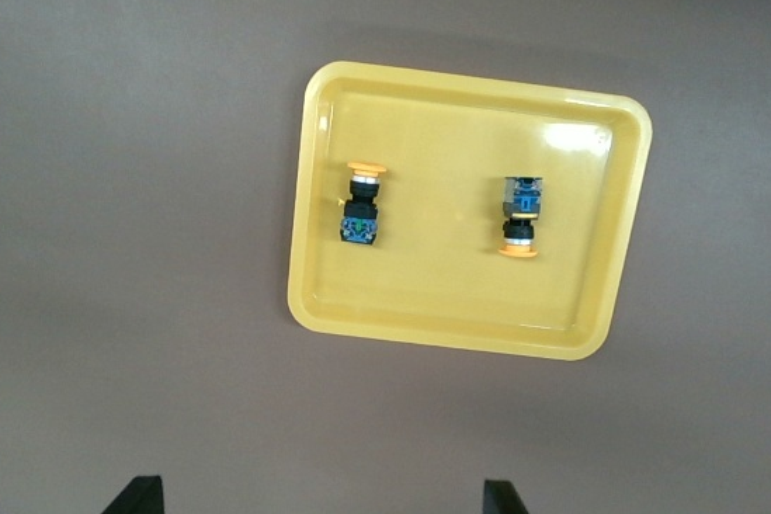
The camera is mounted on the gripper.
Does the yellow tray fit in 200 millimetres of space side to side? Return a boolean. False
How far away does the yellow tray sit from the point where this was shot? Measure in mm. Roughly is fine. Around 577 millimetres.
